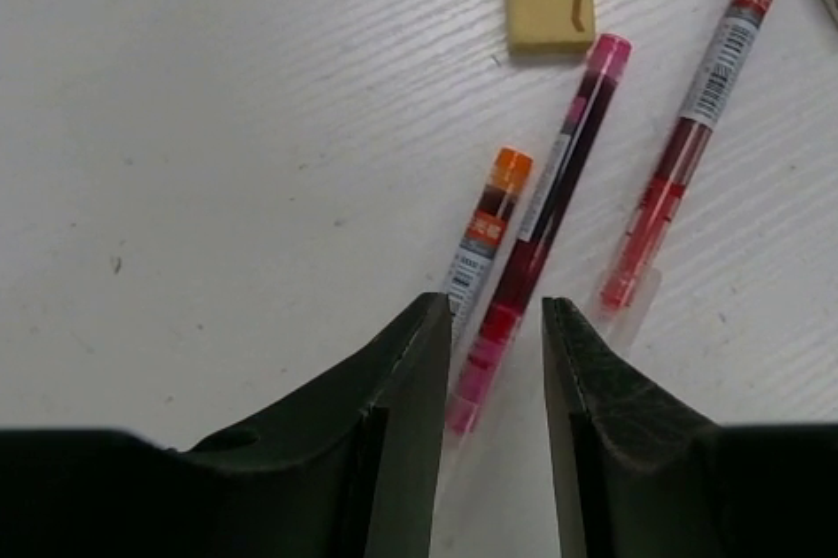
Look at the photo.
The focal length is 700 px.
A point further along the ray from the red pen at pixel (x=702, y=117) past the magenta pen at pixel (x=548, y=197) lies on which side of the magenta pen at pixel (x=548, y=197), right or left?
left
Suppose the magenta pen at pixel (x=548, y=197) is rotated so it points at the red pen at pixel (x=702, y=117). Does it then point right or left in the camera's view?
right
